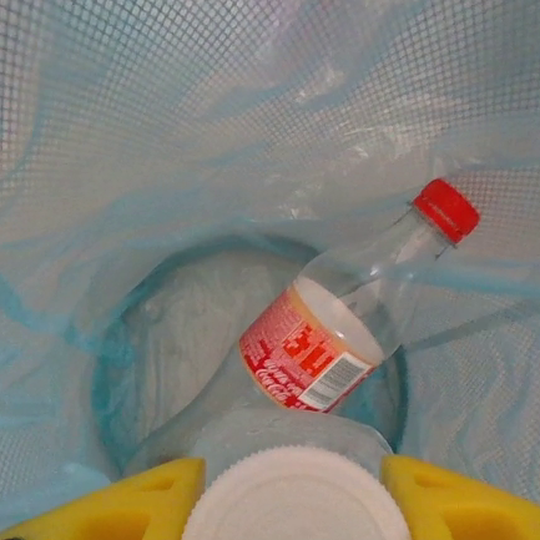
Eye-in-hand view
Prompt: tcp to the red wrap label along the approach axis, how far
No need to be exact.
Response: 12 centimetres

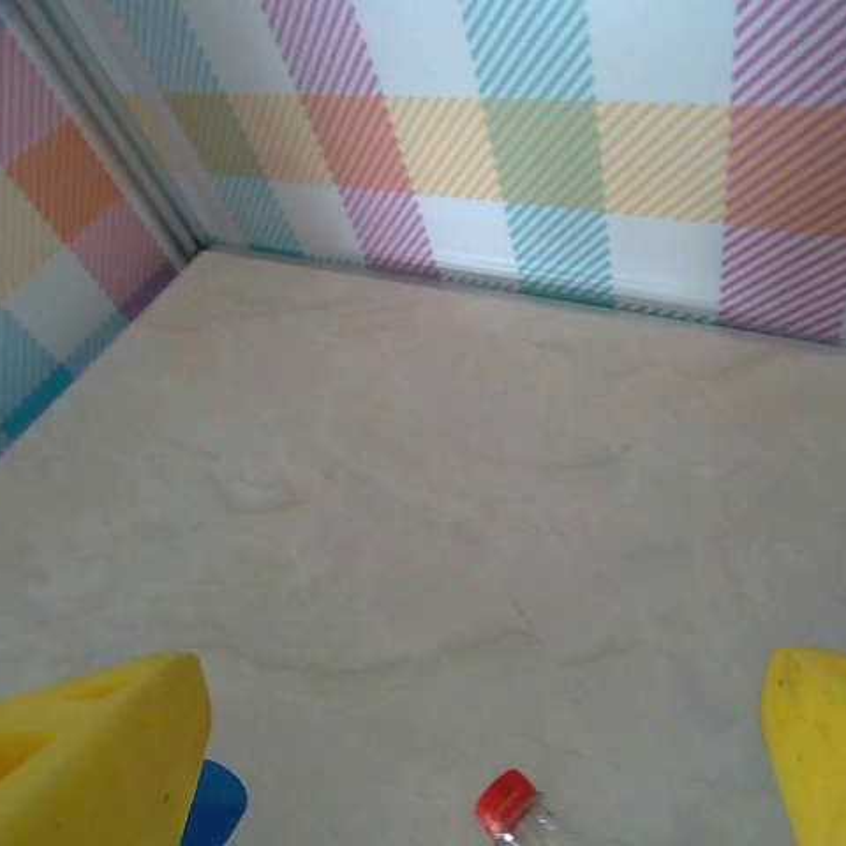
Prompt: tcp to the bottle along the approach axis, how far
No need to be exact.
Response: 14 centimetres

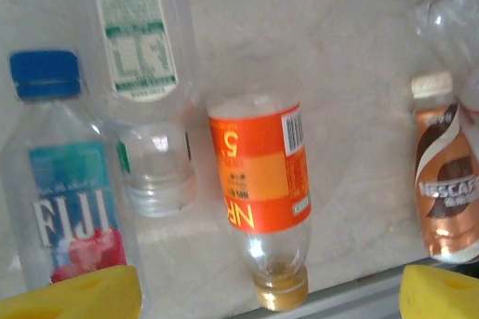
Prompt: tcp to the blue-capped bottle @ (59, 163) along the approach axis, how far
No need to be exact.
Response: 9 centimetres

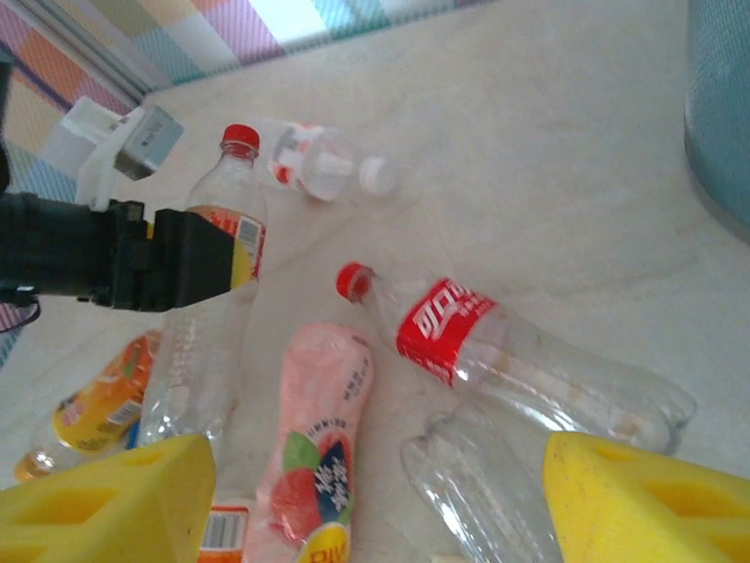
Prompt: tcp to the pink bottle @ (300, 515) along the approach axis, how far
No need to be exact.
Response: 12 centimetres

